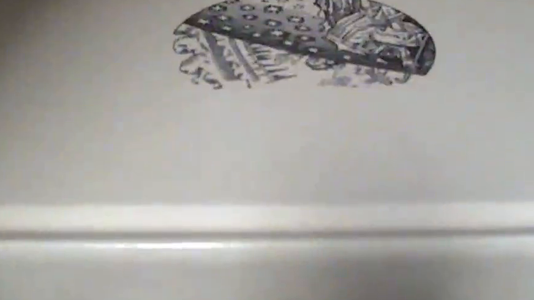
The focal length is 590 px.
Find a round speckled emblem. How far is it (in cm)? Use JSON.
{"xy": [265, 36], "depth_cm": 16.7}
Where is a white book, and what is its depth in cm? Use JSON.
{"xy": [243, 150], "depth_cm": 12.5}
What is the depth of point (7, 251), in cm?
10.6
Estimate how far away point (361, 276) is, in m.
0.106
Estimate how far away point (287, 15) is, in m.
0.179
